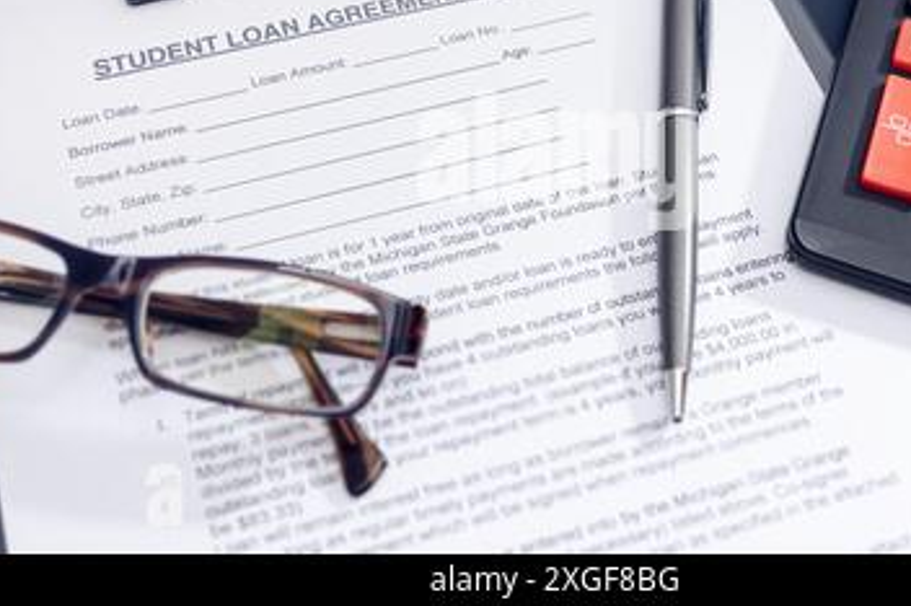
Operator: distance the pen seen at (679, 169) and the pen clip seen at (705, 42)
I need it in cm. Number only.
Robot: 4.2
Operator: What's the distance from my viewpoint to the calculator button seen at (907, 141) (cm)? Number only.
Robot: 47.9
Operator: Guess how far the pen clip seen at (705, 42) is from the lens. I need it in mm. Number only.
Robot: 507
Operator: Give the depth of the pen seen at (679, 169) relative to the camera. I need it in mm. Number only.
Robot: 484
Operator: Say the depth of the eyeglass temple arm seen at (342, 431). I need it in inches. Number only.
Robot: 17.8
